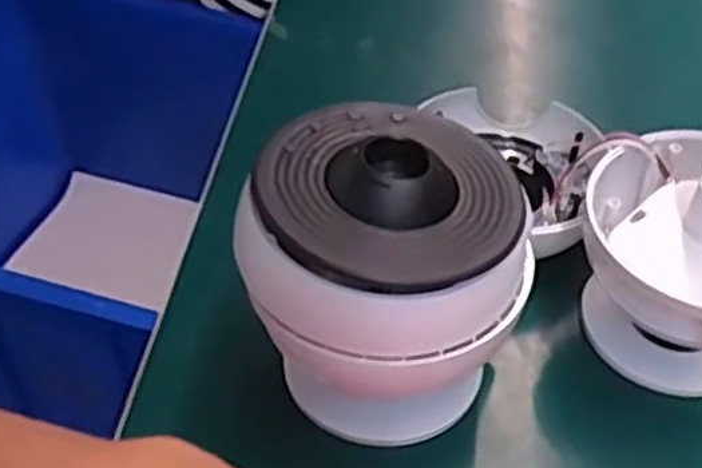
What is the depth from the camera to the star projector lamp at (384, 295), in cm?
37.7
